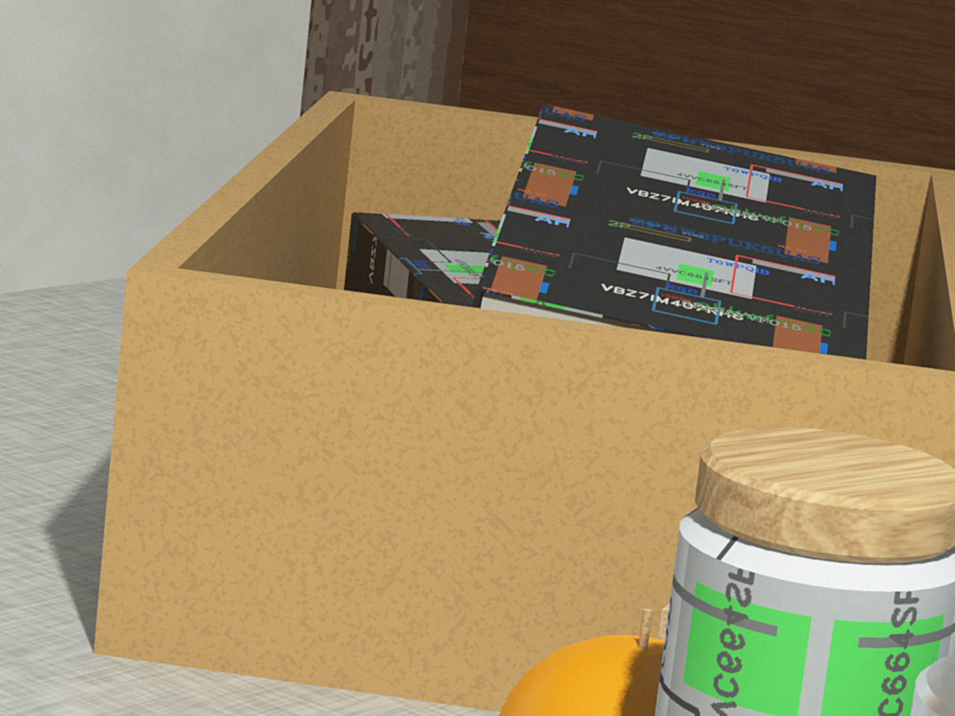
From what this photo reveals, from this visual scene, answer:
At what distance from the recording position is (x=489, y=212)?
1.304 metres

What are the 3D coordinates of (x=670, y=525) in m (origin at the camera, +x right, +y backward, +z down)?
(0.057, -0.944, 0.050)

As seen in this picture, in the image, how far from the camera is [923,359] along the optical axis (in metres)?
1.150

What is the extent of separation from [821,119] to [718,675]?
381.8 cm

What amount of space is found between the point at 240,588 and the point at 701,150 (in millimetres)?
303

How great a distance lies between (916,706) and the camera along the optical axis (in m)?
0.682

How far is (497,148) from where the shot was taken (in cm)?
129.8

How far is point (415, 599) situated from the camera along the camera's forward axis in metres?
0.958

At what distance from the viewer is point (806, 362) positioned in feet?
3.046

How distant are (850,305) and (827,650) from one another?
1.210 ft

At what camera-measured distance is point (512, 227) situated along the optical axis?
107.8 cm

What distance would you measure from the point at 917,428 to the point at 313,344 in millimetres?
179

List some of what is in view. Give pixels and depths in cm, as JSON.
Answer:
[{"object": "book", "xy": [684, 238], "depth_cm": 109.7}]

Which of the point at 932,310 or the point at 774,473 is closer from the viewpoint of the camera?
the point at 774,473

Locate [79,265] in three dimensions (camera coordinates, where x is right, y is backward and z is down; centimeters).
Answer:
(-18.1, -145.4, -4.2)

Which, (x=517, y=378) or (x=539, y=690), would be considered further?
(x=517, y=378)

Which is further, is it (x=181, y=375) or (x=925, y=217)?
(x=925, y=217)

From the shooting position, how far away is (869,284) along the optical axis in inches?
42.86
